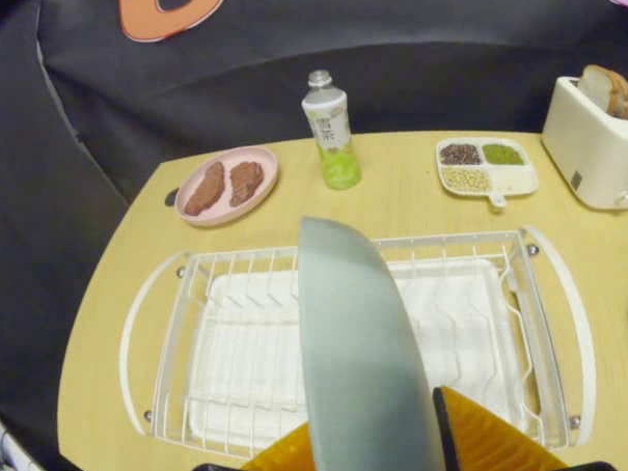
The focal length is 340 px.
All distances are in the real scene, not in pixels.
The distance of the point at column 440, row 143 from the point at column 132, row 294 is about 62.4 centimeters.
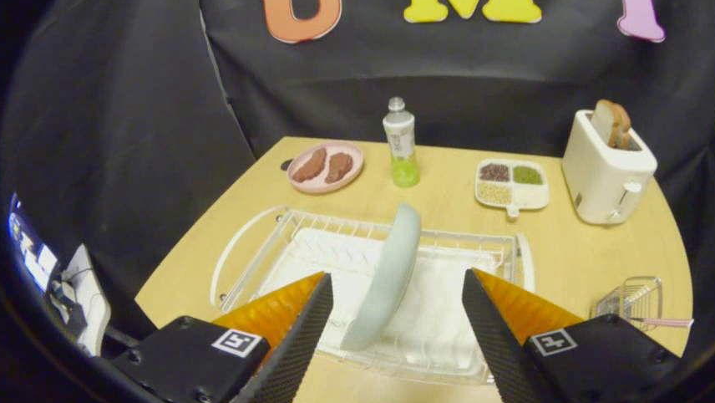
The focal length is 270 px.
The distance of the point at column 363, row 150 from the point at column 499, row 162 is about 37.9 centimeters.
